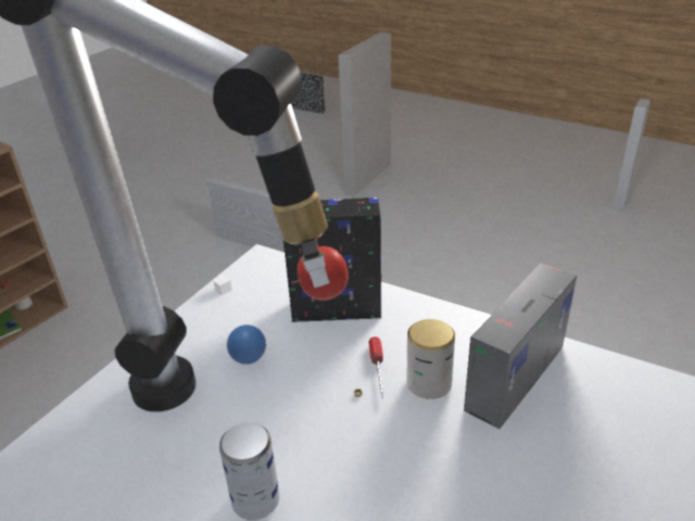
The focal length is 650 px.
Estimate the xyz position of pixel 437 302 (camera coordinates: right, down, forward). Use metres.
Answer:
(0.170, 0.079, 1.239)

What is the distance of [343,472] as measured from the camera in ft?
3.03

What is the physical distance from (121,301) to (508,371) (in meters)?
0.56

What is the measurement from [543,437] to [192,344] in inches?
24.01

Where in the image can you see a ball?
(245, 344)

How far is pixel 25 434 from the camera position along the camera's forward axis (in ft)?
3.29

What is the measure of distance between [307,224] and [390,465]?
0.38 metres

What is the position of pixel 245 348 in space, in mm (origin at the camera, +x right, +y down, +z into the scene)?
(-168, 146, 1075)

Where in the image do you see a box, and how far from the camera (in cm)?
(517, 344), 90.8 cm

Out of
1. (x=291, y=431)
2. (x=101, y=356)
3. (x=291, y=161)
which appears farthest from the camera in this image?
(x=101, y=356)

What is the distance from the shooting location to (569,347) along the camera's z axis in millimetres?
1122

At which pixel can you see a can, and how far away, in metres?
[430,358], 0.981 metres

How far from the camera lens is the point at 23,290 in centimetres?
264.7

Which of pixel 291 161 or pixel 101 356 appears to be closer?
pixel 291 161

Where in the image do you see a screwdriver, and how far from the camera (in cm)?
(376, 356), 109.1 cm

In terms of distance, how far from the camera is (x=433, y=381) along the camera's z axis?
100.8 cm

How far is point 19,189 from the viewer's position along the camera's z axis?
2.50m

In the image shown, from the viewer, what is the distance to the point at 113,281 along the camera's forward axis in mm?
916

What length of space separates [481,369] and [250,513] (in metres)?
0.38

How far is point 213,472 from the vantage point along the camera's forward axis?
36.65 inches

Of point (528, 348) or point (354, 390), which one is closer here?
point (528, 348)
